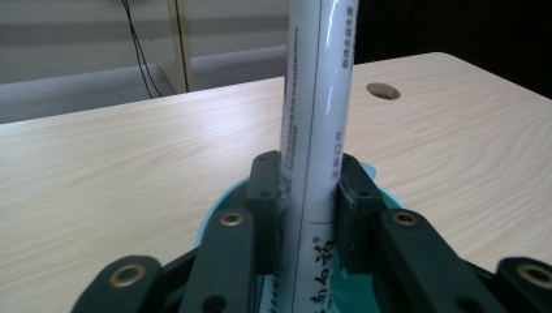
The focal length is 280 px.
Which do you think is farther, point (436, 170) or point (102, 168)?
point (436, 170)

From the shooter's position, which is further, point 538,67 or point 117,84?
point 117,84

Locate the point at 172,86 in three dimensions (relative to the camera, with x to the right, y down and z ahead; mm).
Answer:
(-581, -392, 1579)

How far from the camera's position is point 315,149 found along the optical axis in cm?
8.1

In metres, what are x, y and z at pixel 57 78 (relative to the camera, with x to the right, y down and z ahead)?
(-1.171, -0.417, 1.503)

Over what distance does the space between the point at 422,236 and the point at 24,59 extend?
1.420 m

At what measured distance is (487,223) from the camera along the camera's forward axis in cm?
24.3

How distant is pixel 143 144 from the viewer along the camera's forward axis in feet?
0.915

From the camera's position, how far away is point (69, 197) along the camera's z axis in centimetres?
22.6

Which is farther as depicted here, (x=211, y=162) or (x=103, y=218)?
(x=211, y=162)

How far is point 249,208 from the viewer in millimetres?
76

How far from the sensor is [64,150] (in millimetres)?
263

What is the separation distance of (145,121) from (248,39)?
1311 millimetres

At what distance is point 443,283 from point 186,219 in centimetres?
19.8

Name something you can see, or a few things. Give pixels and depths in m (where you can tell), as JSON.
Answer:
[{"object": "mug", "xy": [227, 201]}, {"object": "tube", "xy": [315, 131], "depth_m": 0.080}]

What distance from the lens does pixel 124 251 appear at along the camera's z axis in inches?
7.78

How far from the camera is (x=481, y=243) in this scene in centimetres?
22.8

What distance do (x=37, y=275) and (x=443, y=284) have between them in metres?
0.232
